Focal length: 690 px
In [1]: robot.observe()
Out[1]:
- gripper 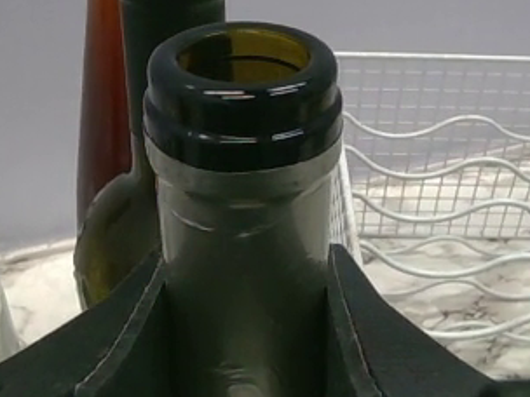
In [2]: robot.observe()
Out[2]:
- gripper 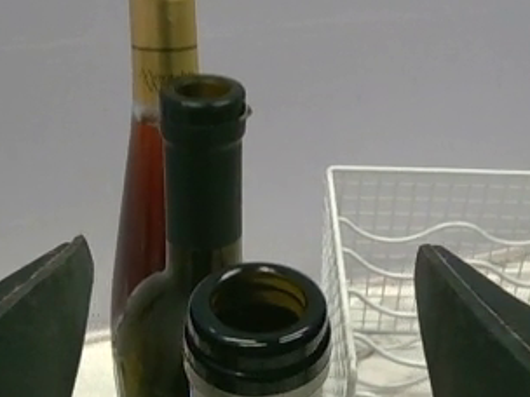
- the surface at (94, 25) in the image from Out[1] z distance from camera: 0.247 m
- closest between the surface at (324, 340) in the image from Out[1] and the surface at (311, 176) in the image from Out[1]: The surface at (311, 176) in the image from Out[1]
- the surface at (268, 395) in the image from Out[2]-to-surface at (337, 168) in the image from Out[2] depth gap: 0.405 m
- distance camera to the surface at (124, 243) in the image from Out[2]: 0.329 m
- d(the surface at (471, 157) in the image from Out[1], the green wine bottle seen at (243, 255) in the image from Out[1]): 0.524 m
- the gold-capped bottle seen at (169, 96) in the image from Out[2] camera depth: 0.224 m
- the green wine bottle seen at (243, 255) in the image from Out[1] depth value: 0.108 m
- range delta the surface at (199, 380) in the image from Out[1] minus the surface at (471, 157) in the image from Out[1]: -0.475 m
